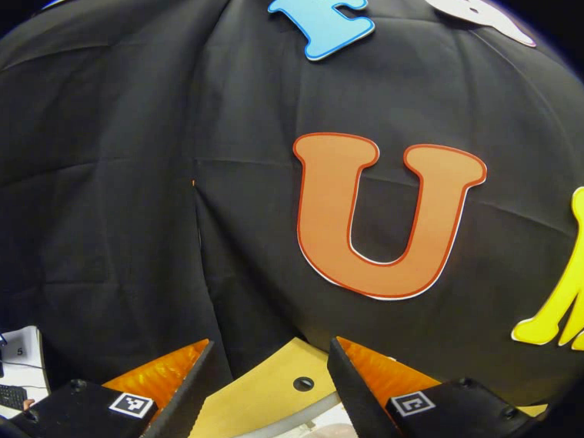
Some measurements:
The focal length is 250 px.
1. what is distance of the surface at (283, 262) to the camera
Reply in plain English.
The camera is 487 millimeters from the surface at (283, 262).
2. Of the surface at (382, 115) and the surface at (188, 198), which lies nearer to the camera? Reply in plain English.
The surface at (382, 115) is in front.
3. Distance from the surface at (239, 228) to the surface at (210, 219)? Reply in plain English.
106 millimeters or so.
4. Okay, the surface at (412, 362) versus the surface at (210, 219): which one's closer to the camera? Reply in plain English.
The closer one is the surface at (412, 362).
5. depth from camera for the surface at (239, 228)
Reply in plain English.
Around 541 millimeters.
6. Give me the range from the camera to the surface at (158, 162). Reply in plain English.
528 millimeters.
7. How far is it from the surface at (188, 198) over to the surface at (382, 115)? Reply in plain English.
I'd say 491 millimeters.
